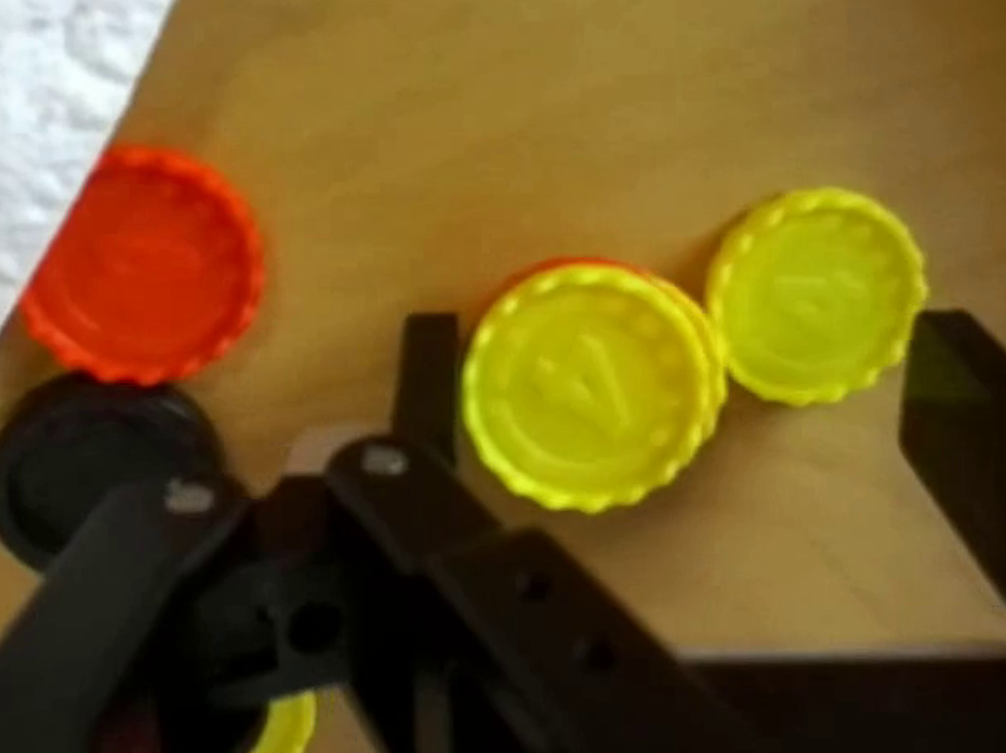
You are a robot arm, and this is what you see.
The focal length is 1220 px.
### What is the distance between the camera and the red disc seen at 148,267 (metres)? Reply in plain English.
Looking through the camera, the red disc seen at 148,267 is about 0.157 m away.

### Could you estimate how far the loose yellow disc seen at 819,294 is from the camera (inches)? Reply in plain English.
From the viewpoint of this photo, the loose yellow disc seen at 819,294 is 6.8 in away.

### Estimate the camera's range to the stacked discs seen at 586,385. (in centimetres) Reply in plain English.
The camera is separated from the stacked discs seen at 586,385 by 16.6 cm.

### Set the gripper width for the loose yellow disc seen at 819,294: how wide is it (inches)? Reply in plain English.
The loose yellow disc seen at 819,294 is roughly 1.2 in across.

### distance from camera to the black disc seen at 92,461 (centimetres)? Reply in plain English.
Seen from the camera, the black disc seen at 92,461 lies at a depth of 16.5 cm.

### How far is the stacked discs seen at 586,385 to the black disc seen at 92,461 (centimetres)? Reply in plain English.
The segment joining the stacked discs seen at 586,385 and the black disc seen at 92,461 has a length of 6.8 cm.

